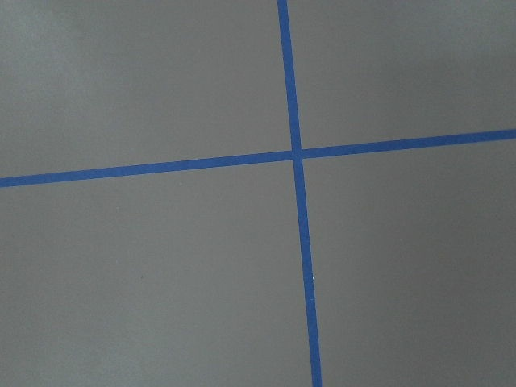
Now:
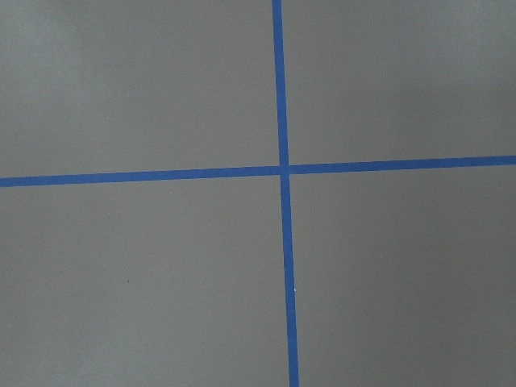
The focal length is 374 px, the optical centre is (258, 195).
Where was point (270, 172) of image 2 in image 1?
[282, 158]
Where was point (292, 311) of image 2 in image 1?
[312, 300]
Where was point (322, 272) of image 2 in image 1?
[341, 259]
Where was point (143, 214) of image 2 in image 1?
[153, 208]
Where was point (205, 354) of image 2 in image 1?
[225, 347]
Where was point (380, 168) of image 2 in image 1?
[397, 148]
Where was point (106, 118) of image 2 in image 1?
[109, 110]
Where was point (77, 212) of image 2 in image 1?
[86, 209]
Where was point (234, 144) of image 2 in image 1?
[243, 130]
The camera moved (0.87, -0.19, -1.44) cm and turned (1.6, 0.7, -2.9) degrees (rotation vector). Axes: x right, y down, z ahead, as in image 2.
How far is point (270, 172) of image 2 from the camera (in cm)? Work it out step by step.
In image 1: (282, 158)
Lens distortion: small
With the camera's turn undone = (282, 158) rotated by (-1.6, -0.7, 2.9) degrees = (279, 170)
Parallax in x = 279 - 270 = 9 px, too small to triangulate
Depth by eye ≈ 40.5 cm
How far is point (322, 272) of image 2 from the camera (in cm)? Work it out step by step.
In image 1: (341, 259)
Lens distortion: small
With the camera's turn undone = (341, 259) rotated by (-1.6, -0.7, 2.9) degrees = (333, 274)
Parallax in x = 333 - 322 = 11 px
Pixels from centre = 333 - 258 = 75 px
Depth = (focal length * move right - pixels from centre * move ahead) / parallax = (374 * 0.87 - 75 * (-1.44)) / 11 = (325.38 - (-108)) / 11 = 433.38 / 11 = 39.4 cm
